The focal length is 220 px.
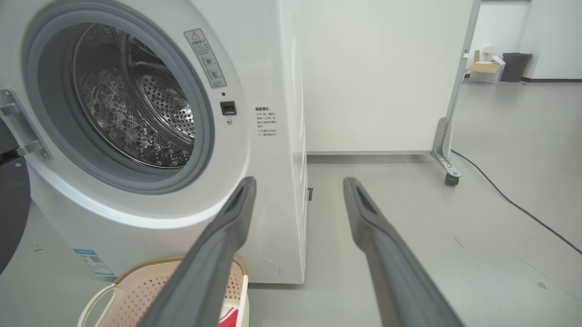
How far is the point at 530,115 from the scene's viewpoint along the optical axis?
135.8 cm

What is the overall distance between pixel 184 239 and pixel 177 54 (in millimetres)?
339

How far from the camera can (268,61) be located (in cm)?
27.1

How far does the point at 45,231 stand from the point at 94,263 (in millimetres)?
473

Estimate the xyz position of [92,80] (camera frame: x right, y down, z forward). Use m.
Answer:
(-0.424, -0.178, 0.465)

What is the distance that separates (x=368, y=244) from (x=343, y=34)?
807 millimetres

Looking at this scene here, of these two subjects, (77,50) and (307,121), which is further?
(307,121)

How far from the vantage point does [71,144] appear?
0.38 metres

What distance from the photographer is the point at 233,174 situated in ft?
1.23

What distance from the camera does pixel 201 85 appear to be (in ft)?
1.01

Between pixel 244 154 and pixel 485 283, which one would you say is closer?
pixel 244 154

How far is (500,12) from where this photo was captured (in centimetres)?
202.5

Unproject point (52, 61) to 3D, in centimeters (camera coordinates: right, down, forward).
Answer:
(-36.7, -15.9, 32.6)

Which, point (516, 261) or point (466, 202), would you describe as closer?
point (516, 261)

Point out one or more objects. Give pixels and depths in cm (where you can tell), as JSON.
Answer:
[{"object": "caster wheel", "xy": [450, 179], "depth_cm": 80.5}, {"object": "box", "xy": [495, 68], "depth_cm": 208.8}, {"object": "cream basket", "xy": [137, 282], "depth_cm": 44.7}, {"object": "black cable", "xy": [514, 204]}, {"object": "white washing machine", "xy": [273, 181], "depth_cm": 36.0}]

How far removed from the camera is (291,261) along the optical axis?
1.515 ft

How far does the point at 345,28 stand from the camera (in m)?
0.72

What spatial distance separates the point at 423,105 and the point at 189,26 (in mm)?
839
